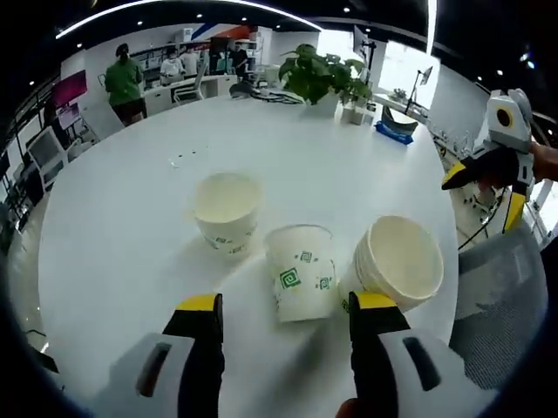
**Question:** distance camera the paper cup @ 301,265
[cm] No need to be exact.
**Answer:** 15 cm.

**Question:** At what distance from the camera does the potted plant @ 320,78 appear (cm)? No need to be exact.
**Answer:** 55 cm.

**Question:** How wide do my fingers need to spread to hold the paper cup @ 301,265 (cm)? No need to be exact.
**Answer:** 5 cm.

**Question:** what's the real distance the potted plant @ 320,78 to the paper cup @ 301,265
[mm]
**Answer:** 670 mm.

